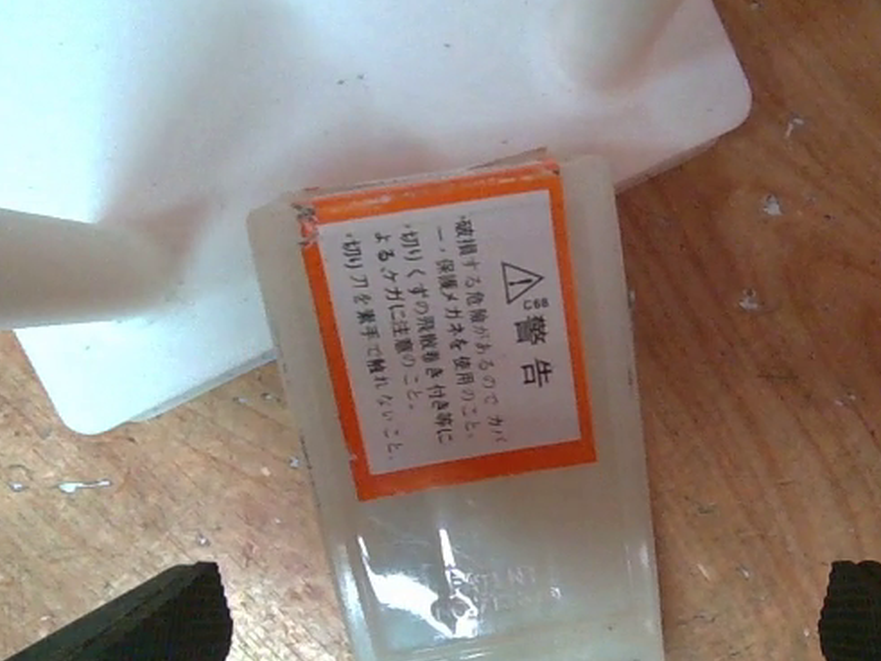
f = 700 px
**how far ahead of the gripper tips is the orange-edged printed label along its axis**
1.5 cm

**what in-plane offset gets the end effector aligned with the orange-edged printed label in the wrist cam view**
left by 1.1 cm, up by 4.1 cm

